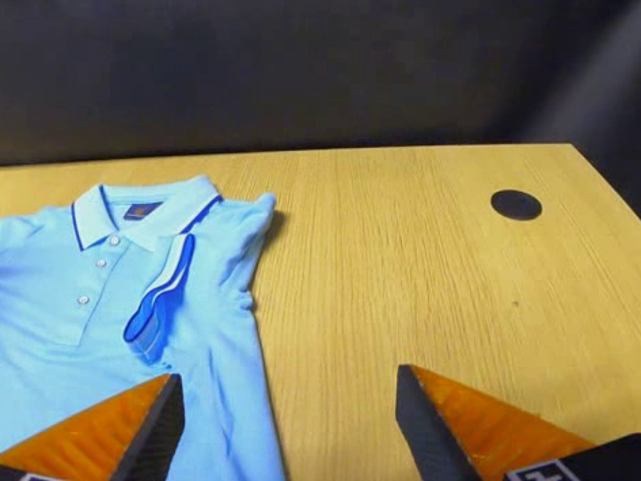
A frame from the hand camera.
I'd like the distance from the camera to the wooden tabletop near (501, 305). Reply in plain English.
Answer:
The distance from the camera to the wooden tabletop near (501, 305) is 12.7 in.
What distance is the spot at (120, 199) from the camera at? Reply in plain English.
Answer:
The z-distance from the camera to the spot at (120, 199) is 17.9 in.
Is the light blue polo shirt near (67, 371) located more distant from the camera compared to the spot at (478, 163)? True or false?
Answer:
False
What depth does the camera see the spot at (72, 4) at? Reply in plain English.
Answer:
Along the camera's viewing axis, the spot at (72, 4) is 14.2 in out.
Depth of the spot at (222, 162) from the viewer? Reply in plain English.
Answer:
The distance between the camera and the spot at (222, 162) comes out to 20.5 in.
